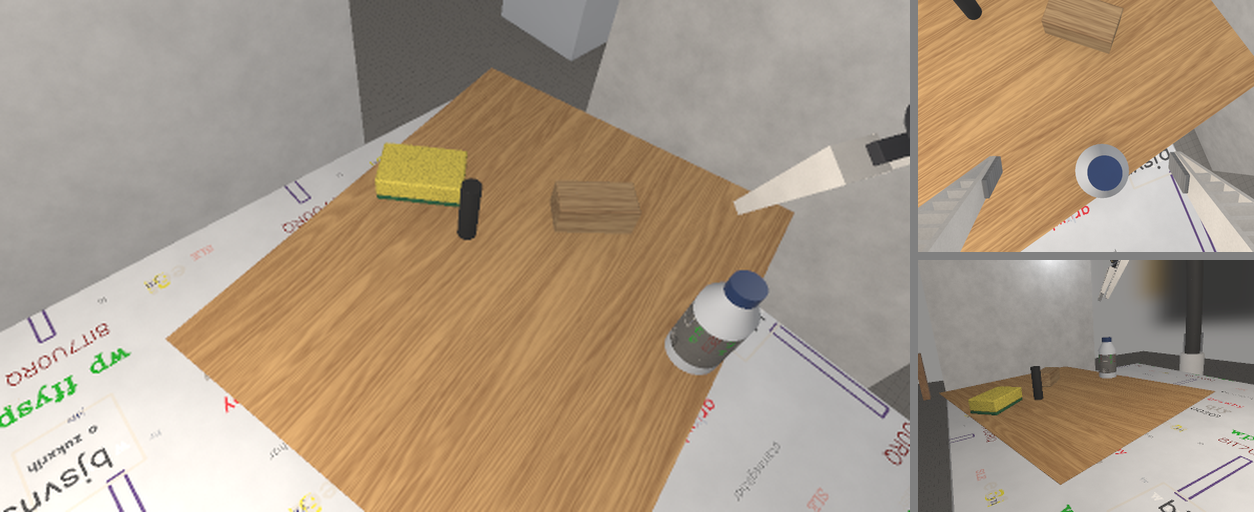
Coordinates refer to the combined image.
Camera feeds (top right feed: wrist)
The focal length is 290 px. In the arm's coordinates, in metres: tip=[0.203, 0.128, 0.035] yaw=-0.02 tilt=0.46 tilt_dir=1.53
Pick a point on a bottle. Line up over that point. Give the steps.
Bottle: pixel (1101, 170)
Where the gripper would land: (1084, 158)
Error right in the picture ≈ 0.014 m
Error up in the picture ≈ -0.010 m
Picture right, in the arm's axes = (cos(yaw), sin(yaw)) = (cos(-0.02), sin(-0.02)) = (1.000, -0.020)
Picture up, in the arm's axes = (-sin(yaw), cos(yaw)) = (0.020, 1.000)
Move = error right × picture right + error up × picture up = 0.014 × (1.000, -0.020) + (-0.010) × (0.020, 1.000) = (0.014, -0.010) m
New position = tip + move = (0.203, 0.128) + (0.014, -0.010) = (0.217, 0.118) m
Distance to move = √(0.014² + (-0.010)²) = 0.017 m
Lined up already (within 0.02 m)? 0.017 < 0.02, so yes
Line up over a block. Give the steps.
Block: pixel (1082, 22)
Where the gripper would land: (1084, 158)
Error right in the picture ≈ 0.002 m
Error up in the picture ≈ 0.160 m
Picture right, in the arm's axes = (cos(yaw), sin(yaw)) = (cos(-0.02), sin(-0.02)) = (1.000, -0.020)
Picture up, in the arm's axes = (-sin(yaw), cos(yaw)) = (0.020, 1.000)
Move = error right × picture right + error up × picture up = 0.002 × (1.000, -0.020) + 0.160 × (0.020, 1.000) = (0.005, 0.160) m
New position = tip + move = (0.203, 0.128) + (0.005, 0.160) = (0.208, 0.288) m
Distance to move = √(0.005² + 0.160²) = 0.160 m
Lined up already (within 0.02 m)? 0.160 ≥ 0.02, so no
